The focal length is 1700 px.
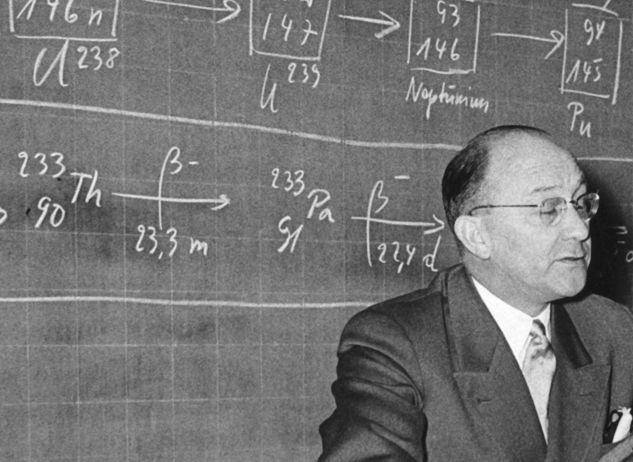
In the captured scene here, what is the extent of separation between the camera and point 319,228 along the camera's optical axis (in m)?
3.63

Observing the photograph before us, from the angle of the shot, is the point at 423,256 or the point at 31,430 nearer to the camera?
the point at 31,430

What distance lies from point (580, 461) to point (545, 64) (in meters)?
1.44

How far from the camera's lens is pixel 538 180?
294 cm

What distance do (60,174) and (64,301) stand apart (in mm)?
242

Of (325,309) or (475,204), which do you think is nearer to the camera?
(475,204)

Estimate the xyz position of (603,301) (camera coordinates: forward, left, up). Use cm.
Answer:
(311, -53, -13)

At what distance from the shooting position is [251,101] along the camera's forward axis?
3546 mm

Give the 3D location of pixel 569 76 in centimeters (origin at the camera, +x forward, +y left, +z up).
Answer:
(410, -61, 37)

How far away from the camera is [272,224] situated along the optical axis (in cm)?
355

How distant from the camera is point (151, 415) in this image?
3368mm

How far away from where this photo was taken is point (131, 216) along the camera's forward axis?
11.0ft

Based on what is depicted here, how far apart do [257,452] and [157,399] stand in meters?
0.27

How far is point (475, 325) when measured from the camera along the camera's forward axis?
114 inches

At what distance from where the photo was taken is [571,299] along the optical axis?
3.20m

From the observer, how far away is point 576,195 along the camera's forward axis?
9.67 ft

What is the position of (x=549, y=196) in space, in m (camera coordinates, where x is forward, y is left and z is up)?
(2.92, -0.40, 0.06)

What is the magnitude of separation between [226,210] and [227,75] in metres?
0.28

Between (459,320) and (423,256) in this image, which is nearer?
(459,320)

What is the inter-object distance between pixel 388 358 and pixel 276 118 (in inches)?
35.4

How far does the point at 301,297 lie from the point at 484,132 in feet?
2.11
